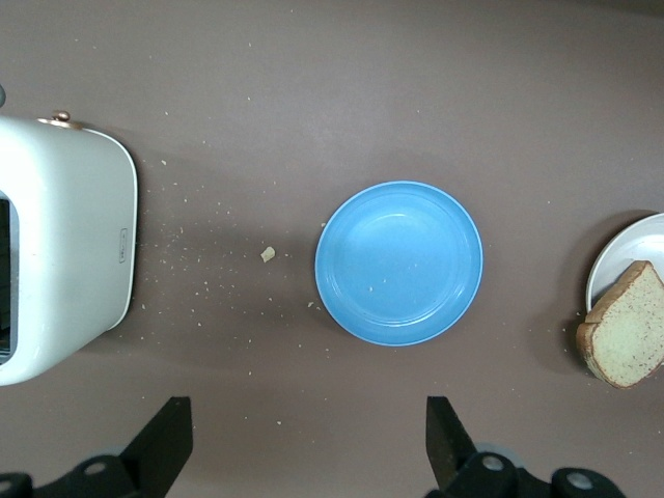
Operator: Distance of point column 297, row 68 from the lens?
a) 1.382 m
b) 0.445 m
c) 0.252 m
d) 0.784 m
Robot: b)
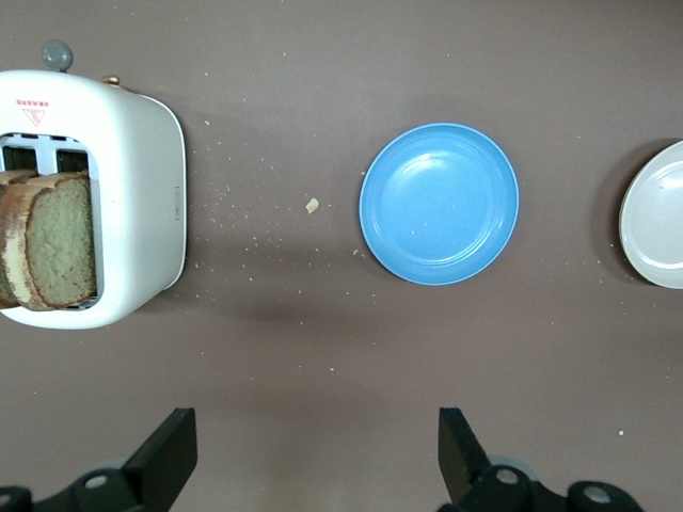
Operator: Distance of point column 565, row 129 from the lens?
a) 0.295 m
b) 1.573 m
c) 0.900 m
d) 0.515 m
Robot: d)
